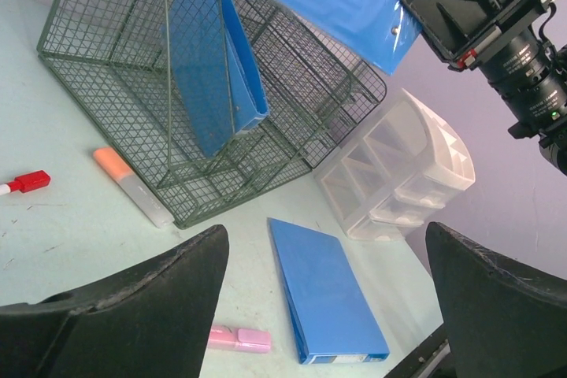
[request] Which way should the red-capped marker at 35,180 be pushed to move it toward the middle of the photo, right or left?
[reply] Right.
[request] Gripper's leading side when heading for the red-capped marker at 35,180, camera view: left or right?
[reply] Left.
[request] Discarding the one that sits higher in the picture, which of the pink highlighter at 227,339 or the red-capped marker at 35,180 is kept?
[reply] The pink highlighter.
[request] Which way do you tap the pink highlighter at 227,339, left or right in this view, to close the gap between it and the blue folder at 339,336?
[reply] Right.
